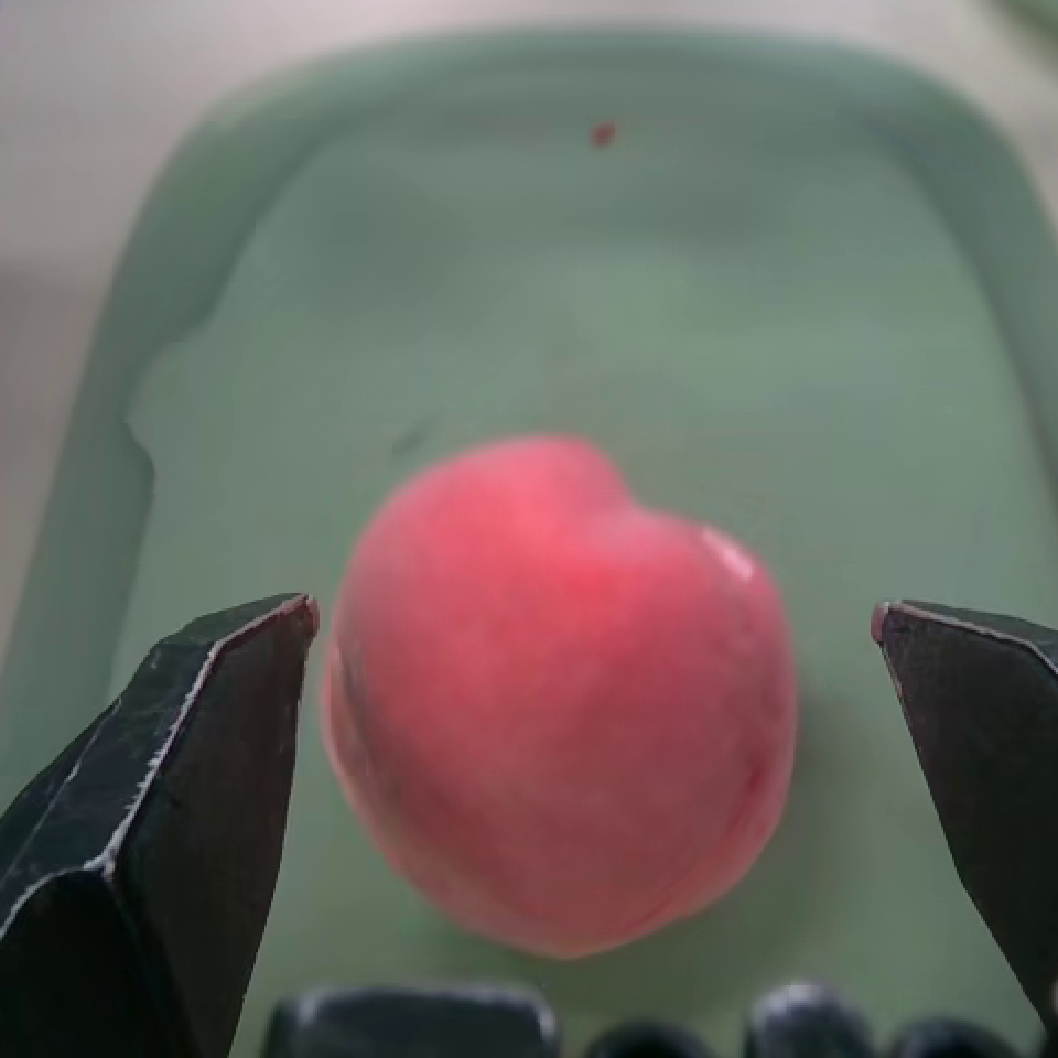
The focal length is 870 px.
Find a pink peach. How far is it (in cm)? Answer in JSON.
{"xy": [558, 710], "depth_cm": 9.4}
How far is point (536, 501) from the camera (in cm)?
10.4
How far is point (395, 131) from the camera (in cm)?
20.5
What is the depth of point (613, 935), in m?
0.10
